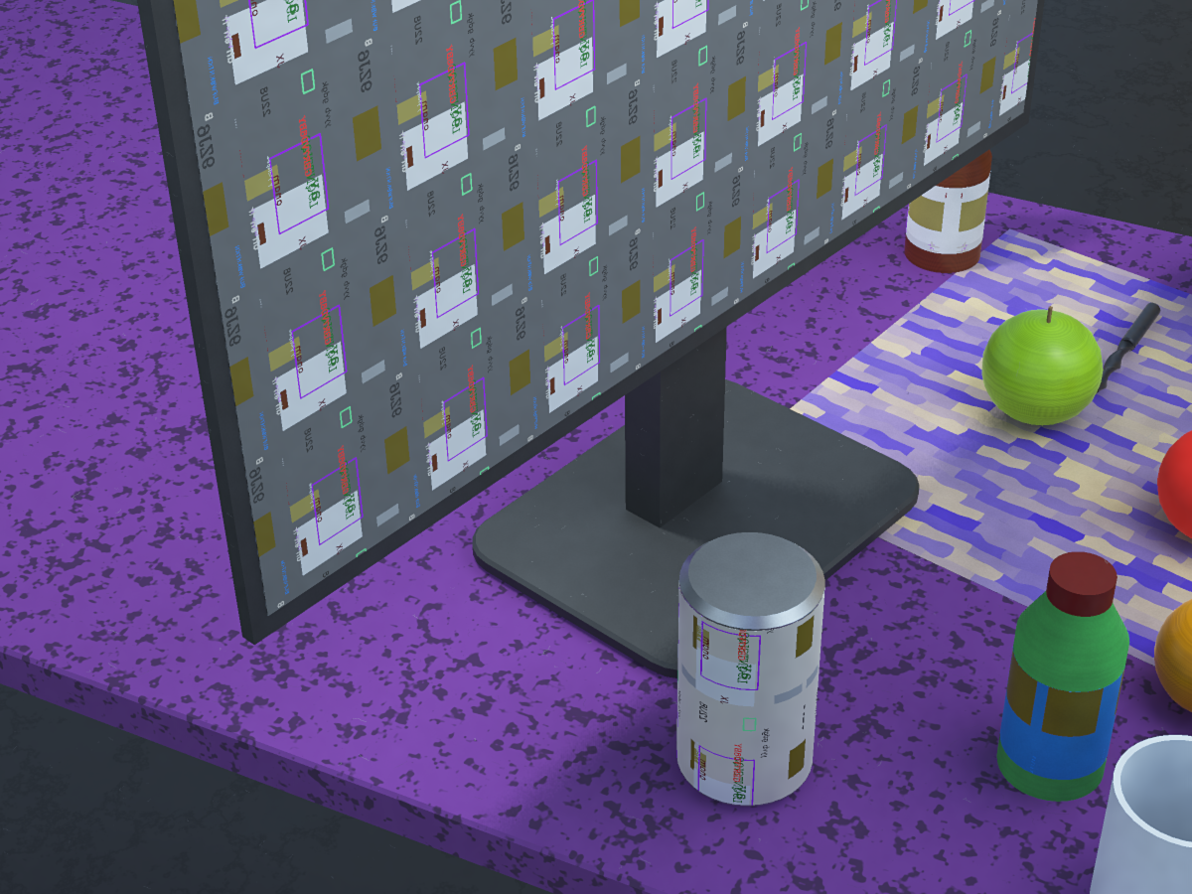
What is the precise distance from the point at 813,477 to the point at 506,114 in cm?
36.9

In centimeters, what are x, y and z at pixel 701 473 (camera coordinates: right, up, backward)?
(5.9, -1.5, -112.0)

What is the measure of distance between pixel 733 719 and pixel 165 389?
0.48 metres

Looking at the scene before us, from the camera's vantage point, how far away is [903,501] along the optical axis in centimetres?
112.5

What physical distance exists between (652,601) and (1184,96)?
2.29 metres

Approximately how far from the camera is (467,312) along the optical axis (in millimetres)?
886

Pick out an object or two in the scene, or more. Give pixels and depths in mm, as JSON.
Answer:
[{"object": "can", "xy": [748, 668], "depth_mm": 898}]

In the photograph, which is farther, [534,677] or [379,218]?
[534,677]

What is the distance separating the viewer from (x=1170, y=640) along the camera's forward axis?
98.2cm

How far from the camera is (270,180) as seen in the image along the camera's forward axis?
0.76 m

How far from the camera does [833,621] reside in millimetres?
1062

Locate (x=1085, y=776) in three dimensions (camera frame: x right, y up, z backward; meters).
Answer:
(0.232, -0.156, -0.951)

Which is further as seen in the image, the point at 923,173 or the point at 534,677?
the point at 923,173

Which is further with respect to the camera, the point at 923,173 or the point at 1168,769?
the point at 923,173

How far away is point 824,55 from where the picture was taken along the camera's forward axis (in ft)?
3.36

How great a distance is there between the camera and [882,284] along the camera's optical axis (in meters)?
1.32

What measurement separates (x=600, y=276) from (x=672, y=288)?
6.3 cm

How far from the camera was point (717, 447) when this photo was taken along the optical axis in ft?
3.68
